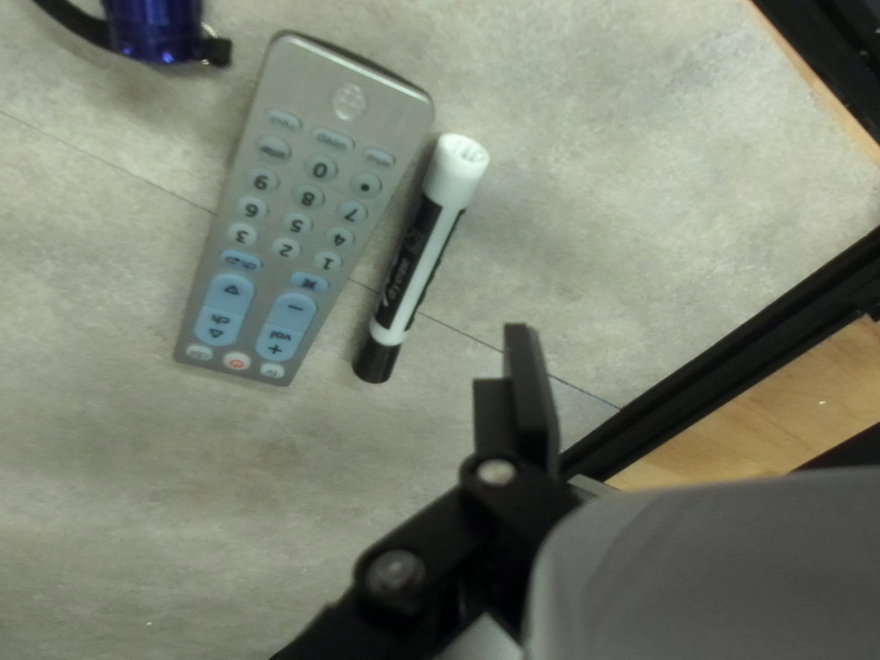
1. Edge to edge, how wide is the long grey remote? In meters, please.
0.047 meters
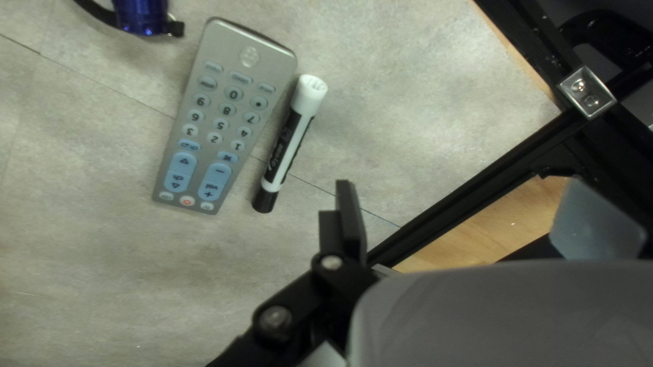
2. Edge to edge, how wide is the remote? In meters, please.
0.047 meters
